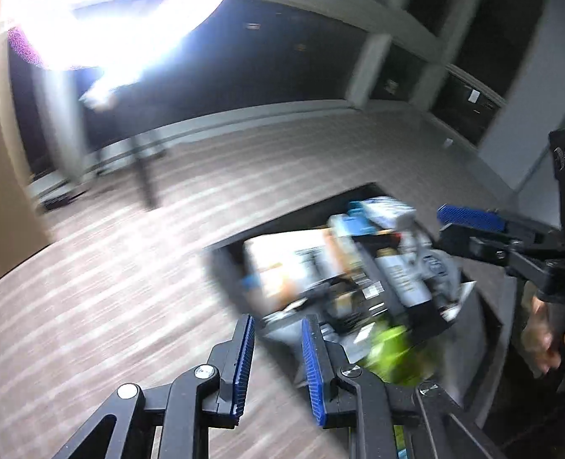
1. Taking depth into account, what's the distance between the checked cloth near (x=94, y=305) and the grey pouch near (x=437, y=264)?
Straight line: 42.5 centimeters.
2. what depth is point (x=293, y=318) at
Depth: 23.6 centimeters.
3. From the camera, how far is the lime green packet near (x=400, y=347)?
Somewhere near 20.3 centimeters.
4. Verify: the checked cloth near (x=94, y=305) has smaller depth from the camera than point (x=80, y=226).
Yes.
5. As seen in the photo, which lies farther from the camera: the grey pouch near (x=437, y=264) or point (x=173, y=109)?
Point (x=173, y=109) lies farther out.
6. Please report the distance between the lens and point (x=99, y=109).
Maybe 26.0 centimeters.
7. So how far away from us is point (x=305, y=439) in this picture?
It's 19.6 centimeters away.
8. Which is closest to the camera between point (x=332, y=339) and point (x=179, y=195)?
point (x=332, y=339)
